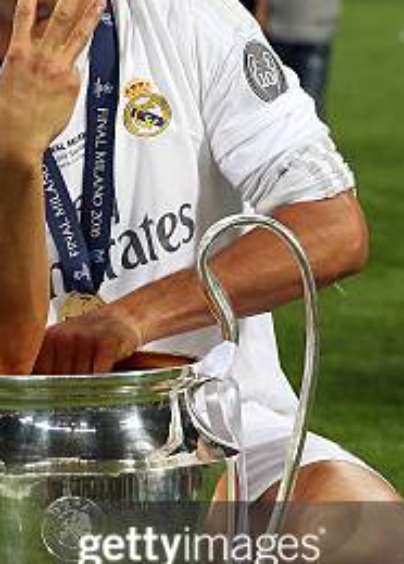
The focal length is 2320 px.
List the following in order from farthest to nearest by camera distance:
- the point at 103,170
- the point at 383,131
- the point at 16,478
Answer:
the point at 383,131
the point at 103,170
the point at 16,478

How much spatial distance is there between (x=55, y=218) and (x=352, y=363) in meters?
3.12

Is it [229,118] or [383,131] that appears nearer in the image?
[229,118]

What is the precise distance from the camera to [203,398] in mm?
2601

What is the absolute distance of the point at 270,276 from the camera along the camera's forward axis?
2773mm

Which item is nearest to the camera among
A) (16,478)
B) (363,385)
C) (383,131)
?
(16,478)

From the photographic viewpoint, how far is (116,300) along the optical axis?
2.80 metres

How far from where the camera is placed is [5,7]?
294cm

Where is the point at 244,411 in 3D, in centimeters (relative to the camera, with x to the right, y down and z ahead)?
(5, 17, 300)

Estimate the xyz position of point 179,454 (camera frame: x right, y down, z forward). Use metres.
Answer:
(-0.02, 0.19, 2.54)

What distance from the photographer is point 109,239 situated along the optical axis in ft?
9.81

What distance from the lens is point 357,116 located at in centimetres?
1081

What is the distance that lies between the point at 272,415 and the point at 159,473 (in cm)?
53

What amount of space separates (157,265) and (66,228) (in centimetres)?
14

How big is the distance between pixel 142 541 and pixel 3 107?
1.64 feet

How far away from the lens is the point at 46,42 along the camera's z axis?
2.57 metres

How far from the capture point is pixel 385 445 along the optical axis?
516 centimetres

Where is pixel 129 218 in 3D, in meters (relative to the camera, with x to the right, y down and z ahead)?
(-0.09, -0.08, 3.00)

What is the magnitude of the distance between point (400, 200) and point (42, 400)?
6.11 metres

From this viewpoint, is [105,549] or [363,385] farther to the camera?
[363,385]

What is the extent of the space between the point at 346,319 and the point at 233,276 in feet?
12.4

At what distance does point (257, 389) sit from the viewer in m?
3.05

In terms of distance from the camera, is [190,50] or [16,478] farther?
[190,50]
